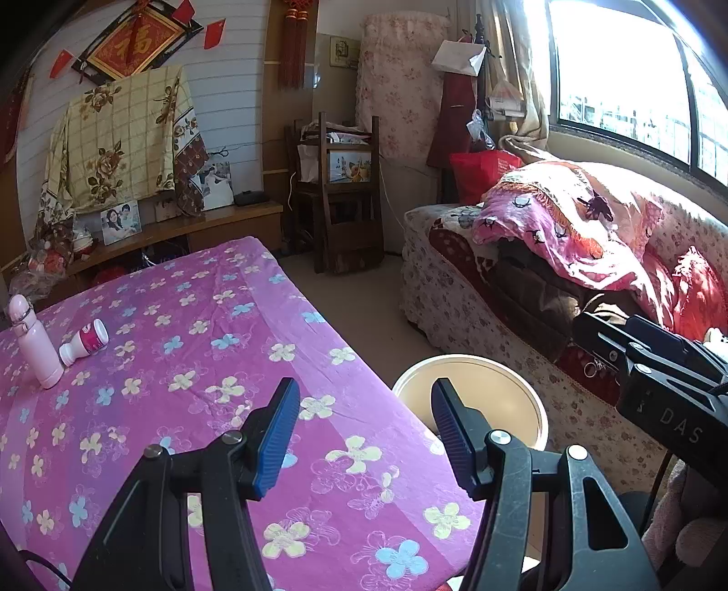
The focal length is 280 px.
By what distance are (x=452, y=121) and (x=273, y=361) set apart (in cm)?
144.8

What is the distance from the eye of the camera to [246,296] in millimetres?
488

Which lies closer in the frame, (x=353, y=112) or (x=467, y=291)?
(x=467, y=291)

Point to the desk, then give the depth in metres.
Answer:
(282, 318), 0.433 metres

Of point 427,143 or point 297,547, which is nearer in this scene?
point 297,547

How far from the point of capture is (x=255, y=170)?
1498mm

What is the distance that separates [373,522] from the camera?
18.5cm

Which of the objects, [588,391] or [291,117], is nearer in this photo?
[588,391]

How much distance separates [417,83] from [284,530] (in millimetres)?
1904

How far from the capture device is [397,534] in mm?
175

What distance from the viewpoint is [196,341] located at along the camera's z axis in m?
0.375

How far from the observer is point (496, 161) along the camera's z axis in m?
0.849

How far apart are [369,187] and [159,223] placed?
1.251m

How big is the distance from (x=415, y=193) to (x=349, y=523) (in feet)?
5.566

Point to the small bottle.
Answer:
[84,342]

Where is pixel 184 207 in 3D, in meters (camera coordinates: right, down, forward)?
(-0.963, -0.567, 1.210)

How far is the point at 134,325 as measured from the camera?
0.394 m

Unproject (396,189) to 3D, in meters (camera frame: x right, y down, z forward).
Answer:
(0.206, -0.745, 1.577)

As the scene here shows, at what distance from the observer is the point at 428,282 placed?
956 millimetres
